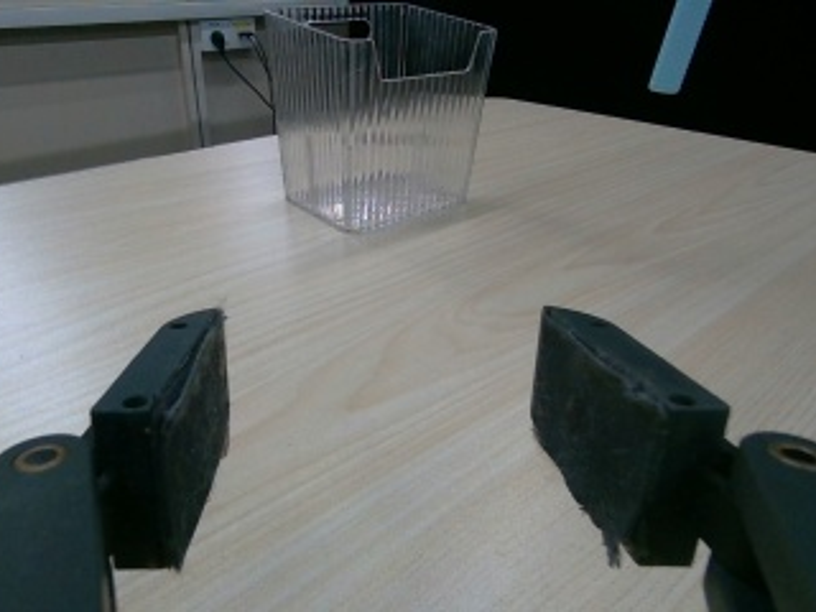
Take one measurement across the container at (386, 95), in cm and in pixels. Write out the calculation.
Physical size ≈ 12.4 cm
Edge pixels: (277, 120), (480, 112)
Size in the image = √((480 − 277)² + (120 − 112)²) = 203 px
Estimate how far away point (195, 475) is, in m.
0.08
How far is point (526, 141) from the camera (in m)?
0.51
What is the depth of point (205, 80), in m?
1.60
